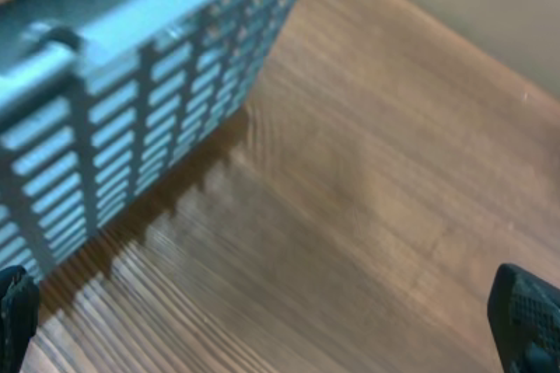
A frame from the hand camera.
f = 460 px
Query: How far in the gripper's pointing direction does the grey basket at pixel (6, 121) lie beyond the fingertips?
Result: 3.8 centimetres more.
Query: Which way should you move, and how far in each direction, so you point directly at the grey basket?
Result: Slide 6.7 centimetres left and 2.2 centimetres up.
